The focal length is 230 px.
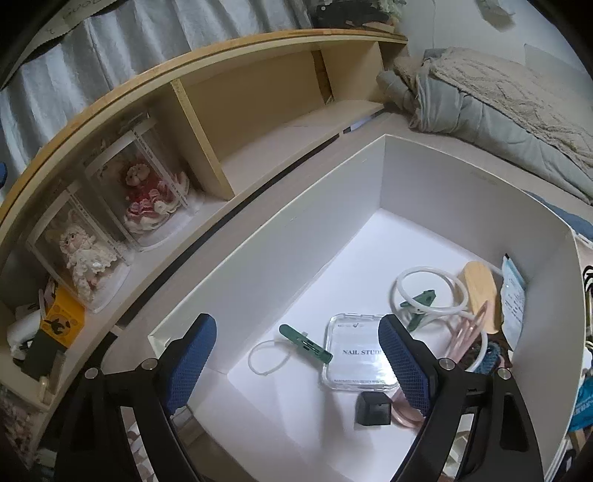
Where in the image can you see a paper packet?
[513, 297]

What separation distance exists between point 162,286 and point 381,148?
0.397 m

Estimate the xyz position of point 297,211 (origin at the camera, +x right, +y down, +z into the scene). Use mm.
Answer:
(-1, -33, 174)

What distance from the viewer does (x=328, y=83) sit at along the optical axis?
74.5cm

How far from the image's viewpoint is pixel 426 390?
5.9 cm

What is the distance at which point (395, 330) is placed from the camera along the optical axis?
0.300 ft

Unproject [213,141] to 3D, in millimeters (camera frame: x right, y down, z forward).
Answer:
(-238, -316, 554)

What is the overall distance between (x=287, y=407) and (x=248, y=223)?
0.305 meters

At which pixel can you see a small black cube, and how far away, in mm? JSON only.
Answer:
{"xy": [373, 409], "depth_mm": 147}

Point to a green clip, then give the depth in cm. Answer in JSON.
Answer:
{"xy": [303, 343], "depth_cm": 18.7}

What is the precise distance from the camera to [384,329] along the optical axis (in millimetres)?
101

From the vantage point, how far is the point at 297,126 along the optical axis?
62.8 cm

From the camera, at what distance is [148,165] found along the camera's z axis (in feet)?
1.206

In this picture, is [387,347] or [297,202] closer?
[387,347]

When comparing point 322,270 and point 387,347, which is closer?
point 387,347

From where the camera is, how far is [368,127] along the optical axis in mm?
570

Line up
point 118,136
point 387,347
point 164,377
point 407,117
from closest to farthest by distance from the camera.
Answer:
point 164,377
point 387,347
point 118,136
point 407,117

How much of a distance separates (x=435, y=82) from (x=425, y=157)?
1.503 feet

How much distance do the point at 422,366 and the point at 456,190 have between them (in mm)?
230

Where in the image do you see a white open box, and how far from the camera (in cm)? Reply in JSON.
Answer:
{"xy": [426, 185], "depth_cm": 23.8}

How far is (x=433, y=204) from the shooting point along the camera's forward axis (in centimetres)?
24.8
